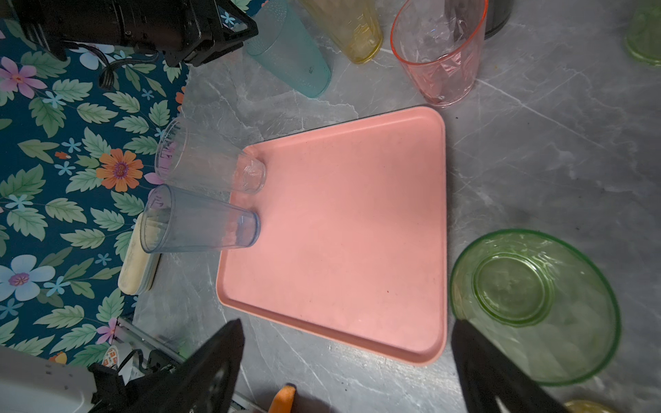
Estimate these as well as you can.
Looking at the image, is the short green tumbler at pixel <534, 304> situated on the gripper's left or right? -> Looks like right.
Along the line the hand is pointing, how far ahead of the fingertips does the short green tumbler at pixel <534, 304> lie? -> Looks like 0.084 metres.
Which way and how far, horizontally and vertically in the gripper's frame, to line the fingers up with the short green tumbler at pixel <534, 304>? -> Move the gripper 0.170 metres right and 0.081 metres down.
